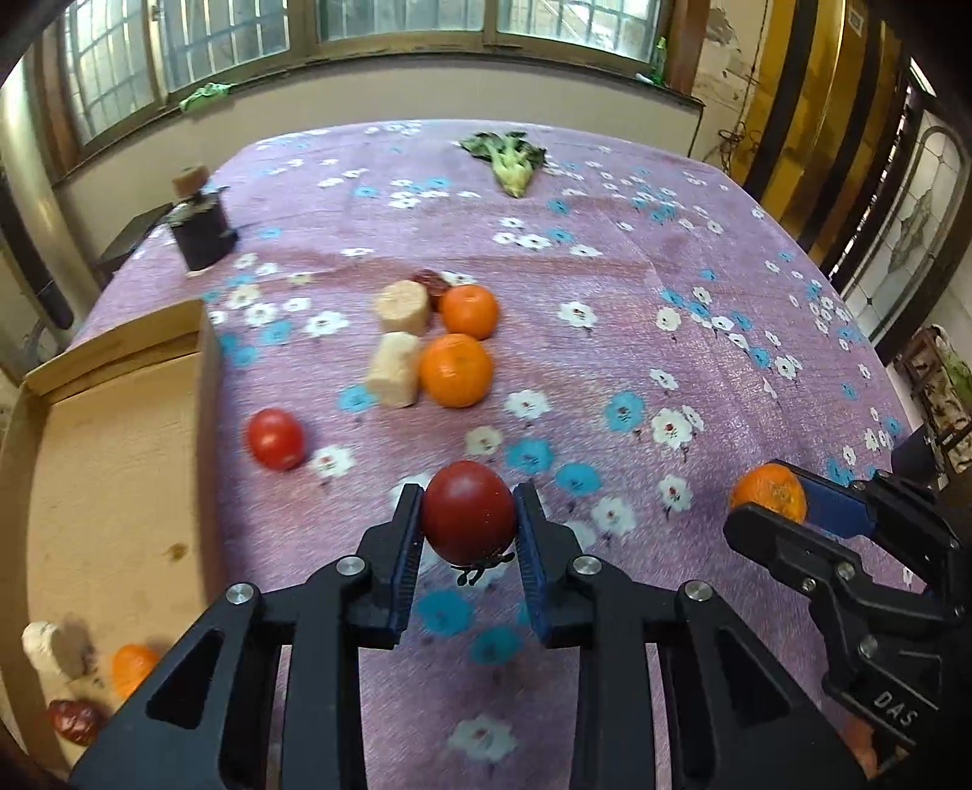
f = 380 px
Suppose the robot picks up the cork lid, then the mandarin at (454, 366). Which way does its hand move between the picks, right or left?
right
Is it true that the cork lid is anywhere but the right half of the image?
yes
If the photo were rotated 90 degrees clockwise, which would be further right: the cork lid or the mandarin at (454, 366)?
the cork lid
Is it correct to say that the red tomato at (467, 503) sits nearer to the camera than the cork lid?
yes
